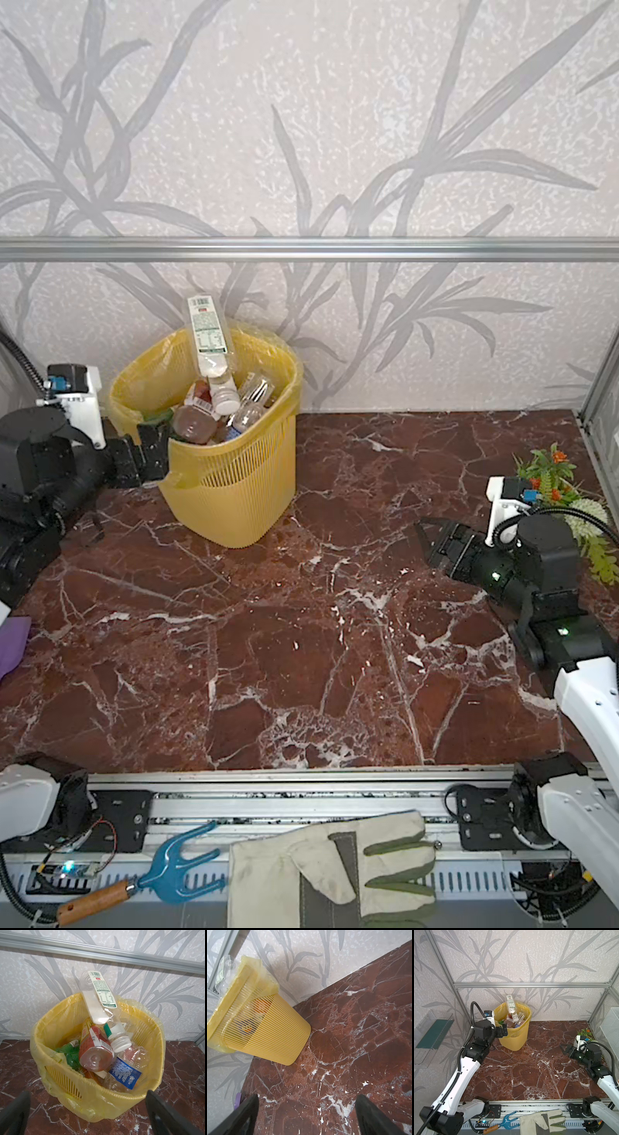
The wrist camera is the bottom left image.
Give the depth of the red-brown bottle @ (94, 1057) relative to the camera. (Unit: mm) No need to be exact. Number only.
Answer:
242
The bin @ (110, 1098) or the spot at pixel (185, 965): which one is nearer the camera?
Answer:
bin @ (110, 1098)
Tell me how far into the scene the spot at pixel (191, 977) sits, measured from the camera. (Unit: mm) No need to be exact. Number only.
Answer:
536
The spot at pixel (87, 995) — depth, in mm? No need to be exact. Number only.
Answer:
320
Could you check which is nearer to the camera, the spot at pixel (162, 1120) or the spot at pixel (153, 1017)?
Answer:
spot at pixel (162, 1120)
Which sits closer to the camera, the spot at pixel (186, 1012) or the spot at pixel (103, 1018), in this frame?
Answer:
spot at pixel (103, 1018)
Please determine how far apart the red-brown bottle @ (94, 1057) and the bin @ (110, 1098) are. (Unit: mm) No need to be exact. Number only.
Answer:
92
